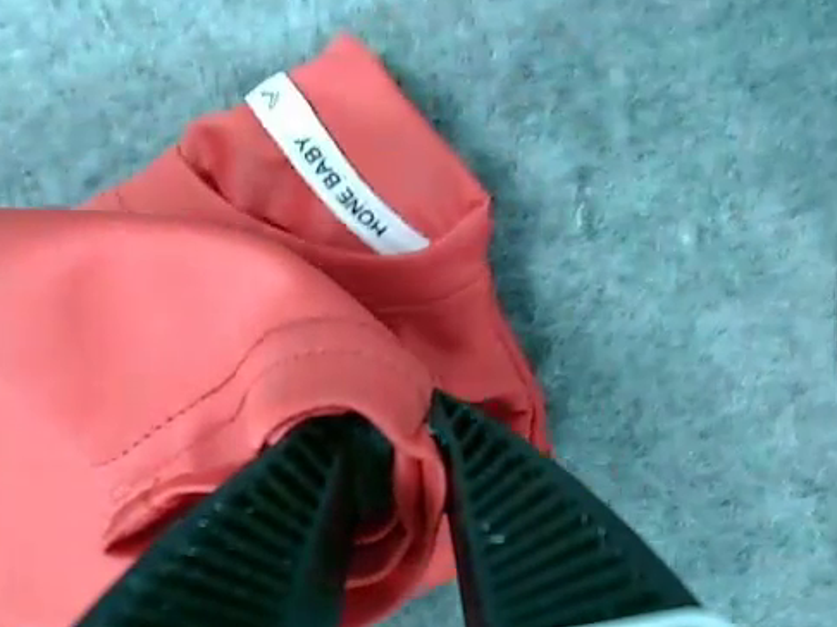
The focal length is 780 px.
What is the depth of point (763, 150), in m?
0.206
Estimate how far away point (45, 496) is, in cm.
16.4
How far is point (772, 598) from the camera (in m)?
0.223
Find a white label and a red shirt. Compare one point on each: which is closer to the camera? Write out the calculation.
White label: pixel (336, 183), depth ≈ 17.4 cm
Red shirt: pixel (112, 328), depth ≈ 14.3 cm
Compare the depths: 14.3 < 17.4
Closer to the camera: red shirt
